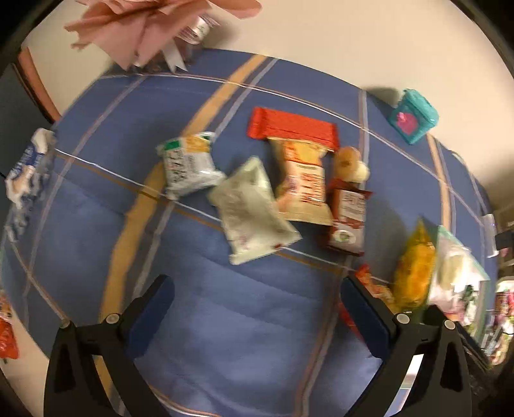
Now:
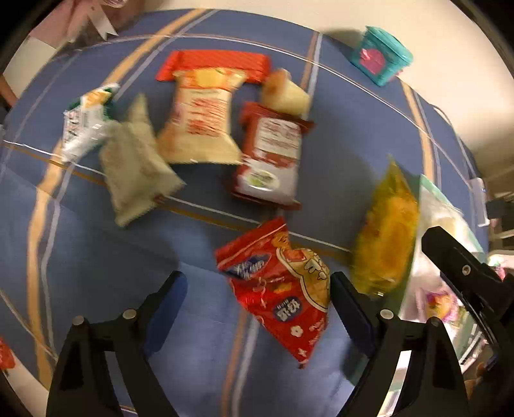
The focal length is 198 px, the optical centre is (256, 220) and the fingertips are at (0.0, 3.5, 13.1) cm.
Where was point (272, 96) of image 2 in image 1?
[345, 170]
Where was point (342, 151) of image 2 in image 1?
[386, 211]
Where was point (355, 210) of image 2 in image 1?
[393, 254]
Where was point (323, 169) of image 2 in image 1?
[374, 226]
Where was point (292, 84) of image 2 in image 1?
[361, 163]
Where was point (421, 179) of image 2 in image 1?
[438, 228]
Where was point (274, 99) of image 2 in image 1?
[348, 174]
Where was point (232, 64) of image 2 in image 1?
[310, 134]
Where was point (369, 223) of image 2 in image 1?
[403, 264]
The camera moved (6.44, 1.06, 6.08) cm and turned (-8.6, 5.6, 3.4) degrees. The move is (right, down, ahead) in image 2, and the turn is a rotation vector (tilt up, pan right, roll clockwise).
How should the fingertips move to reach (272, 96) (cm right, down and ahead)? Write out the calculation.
Same point in image 1: (345, 170)
Lens distortion: too large to triangulate
Depth ~ 14.0 cm
Right of the camera ~ 1.3 cm
Down from the camera ~ -10.3 cm
Offset = (right, down, depth) - fingertips = (1.3, -10.3, 14.0) - (0.0, 3.5, 13.1) = (1.3, -13.8, 0.9) cm
Would the fingertips close on that exact spot? no
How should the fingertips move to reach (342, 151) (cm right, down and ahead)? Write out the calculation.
Same point in image 1: (386, 211)
Lens distortion: too large to triangulate
Depth ~ 16.6 cm
Right of the camera ~ 8.1 cm
Down from the camera ~ -6.5 cm
Offset = (right, down, depth) - fingertips = (8.1, -6.5, 16.6) - (0.0, 3.5, 13.1) = (8.1, -10.0, 3.5) cm
Would the fingertips close on that exact spot? no
